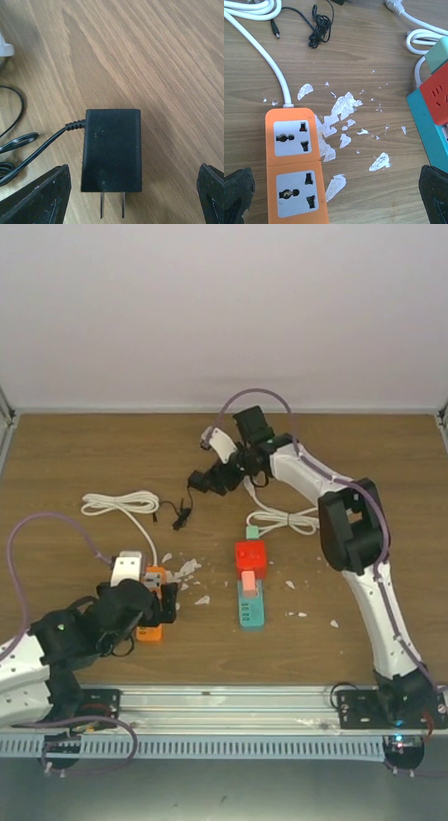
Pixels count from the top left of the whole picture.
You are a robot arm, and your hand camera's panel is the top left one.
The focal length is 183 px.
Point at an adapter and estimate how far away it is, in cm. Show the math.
Location: (112, 149)
Edges: (82, 163), (141, 163)
Size in pixels = 141 - 82 = 59 px
True size ~ 3.3 cm
Distance from the camera = focal length * true size / size in pixels = 183 * 3.3 / 59 = 10.2 cm
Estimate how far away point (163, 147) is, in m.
0.128
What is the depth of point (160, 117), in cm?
13.5
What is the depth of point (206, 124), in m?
0.130
